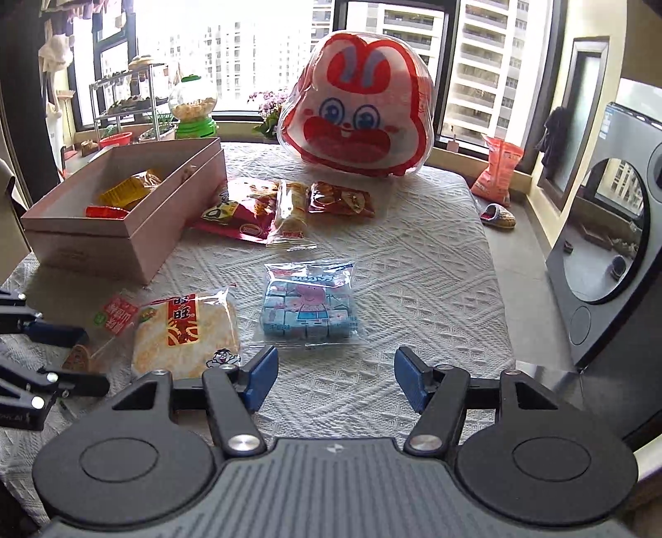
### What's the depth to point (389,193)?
384mm

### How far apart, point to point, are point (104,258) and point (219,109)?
2458mm

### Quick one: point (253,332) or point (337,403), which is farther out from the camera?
point (253,332)

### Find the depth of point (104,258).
220mm

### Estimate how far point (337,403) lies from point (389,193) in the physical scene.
287mm

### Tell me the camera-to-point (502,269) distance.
1173mm

